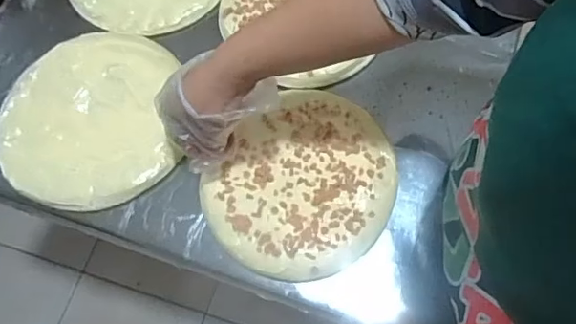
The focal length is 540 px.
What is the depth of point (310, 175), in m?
0.553
